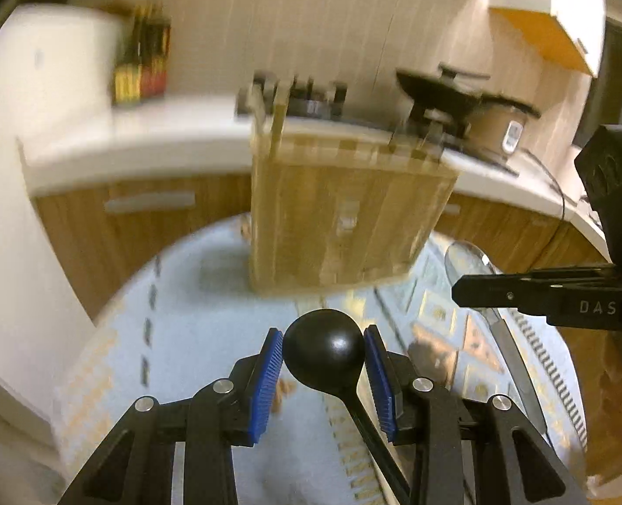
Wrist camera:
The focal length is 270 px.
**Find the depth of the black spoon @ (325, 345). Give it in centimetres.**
11.2 cm

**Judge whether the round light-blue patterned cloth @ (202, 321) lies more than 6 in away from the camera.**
yes

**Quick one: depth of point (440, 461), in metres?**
0.045 m

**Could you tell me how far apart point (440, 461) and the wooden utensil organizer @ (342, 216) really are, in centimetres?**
18.9 cm

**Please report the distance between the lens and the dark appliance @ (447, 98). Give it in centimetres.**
55.8 cm

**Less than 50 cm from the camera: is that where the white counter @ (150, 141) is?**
yes

